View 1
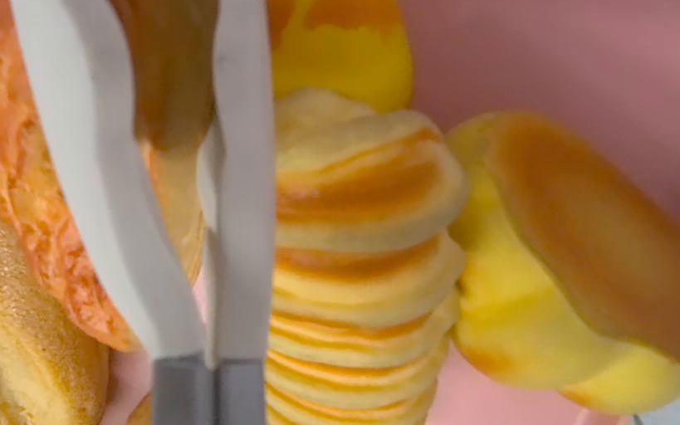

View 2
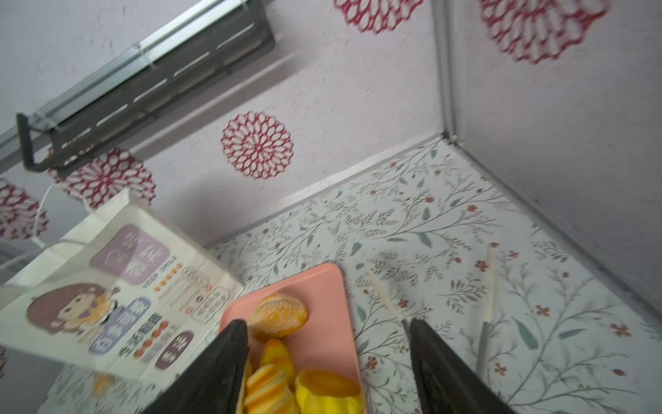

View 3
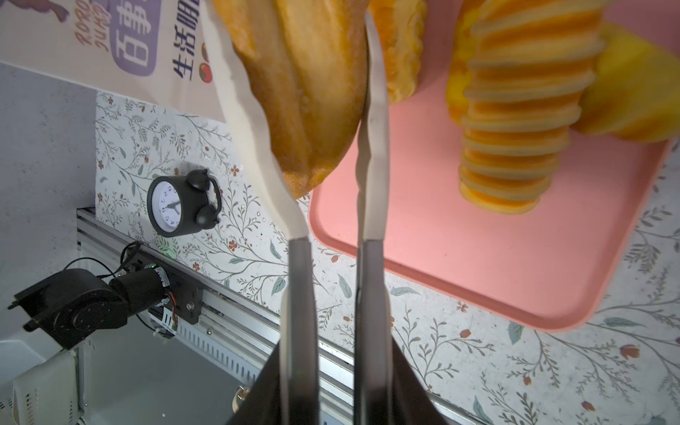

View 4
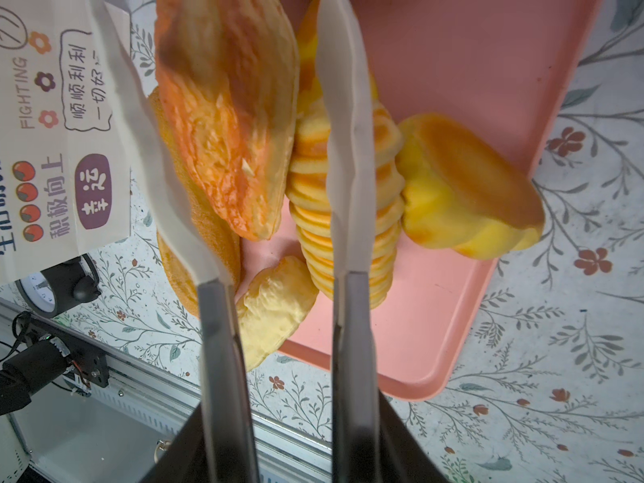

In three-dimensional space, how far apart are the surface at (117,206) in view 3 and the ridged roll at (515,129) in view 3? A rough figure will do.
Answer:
~64 centimeters
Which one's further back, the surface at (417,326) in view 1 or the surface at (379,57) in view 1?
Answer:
The surface at (379,57) in view 1
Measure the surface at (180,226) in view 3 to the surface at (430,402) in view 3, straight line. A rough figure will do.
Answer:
~37 centimeters
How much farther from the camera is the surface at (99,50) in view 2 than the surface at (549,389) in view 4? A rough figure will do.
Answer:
18 centimeters
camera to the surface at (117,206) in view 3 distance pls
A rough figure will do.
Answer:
~47 centimeters
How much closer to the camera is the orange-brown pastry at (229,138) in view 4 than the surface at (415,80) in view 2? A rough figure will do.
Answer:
41 centimeters
